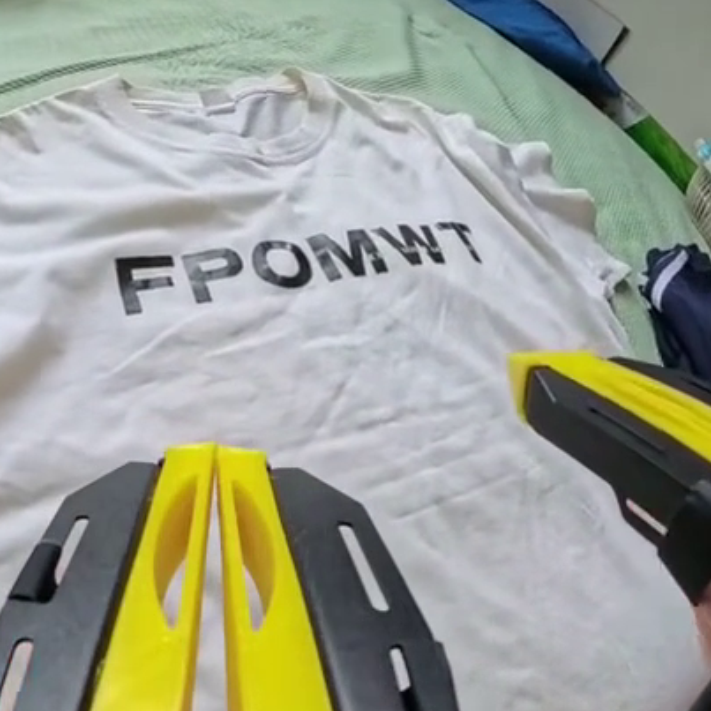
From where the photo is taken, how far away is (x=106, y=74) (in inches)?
16.61

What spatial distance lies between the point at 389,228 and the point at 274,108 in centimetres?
16.3

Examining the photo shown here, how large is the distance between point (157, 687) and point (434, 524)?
229mm

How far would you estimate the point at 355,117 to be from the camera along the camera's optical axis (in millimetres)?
462

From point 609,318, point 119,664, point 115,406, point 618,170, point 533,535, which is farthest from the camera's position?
point 618,170

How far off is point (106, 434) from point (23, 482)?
0.05 m

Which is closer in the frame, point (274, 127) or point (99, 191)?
point (99, 191)

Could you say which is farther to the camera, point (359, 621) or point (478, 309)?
point (478, 309)

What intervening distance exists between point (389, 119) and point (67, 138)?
29.4 cm

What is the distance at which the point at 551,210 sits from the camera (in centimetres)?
48.9

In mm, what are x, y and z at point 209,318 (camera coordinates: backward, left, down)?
(-287, 85, -24)

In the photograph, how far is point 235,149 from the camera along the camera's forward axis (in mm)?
378

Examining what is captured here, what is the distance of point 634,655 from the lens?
0.903ft

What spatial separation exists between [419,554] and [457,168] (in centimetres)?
35.2

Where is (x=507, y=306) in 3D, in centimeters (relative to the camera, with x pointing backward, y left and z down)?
(-37.7, -11.4, -3.9)

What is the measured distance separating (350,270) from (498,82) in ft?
1.98

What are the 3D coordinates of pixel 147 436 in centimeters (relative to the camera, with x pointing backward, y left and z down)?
(-23.4, 10.5, 3.9)

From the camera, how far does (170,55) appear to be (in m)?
0.49

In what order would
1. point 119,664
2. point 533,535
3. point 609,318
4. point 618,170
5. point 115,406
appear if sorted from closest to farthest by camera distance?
point 119,664
point 115,406
point 533,535
point 609,318
point 618,170

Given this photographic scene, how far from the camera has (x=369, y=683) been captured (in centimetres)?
6.5

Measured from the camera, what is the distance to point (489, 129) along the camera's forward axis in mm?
599

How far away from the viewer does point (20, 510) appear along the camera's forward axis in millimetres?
186

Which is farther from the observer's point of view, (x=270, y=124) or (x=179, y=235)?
(x=270, y=124)
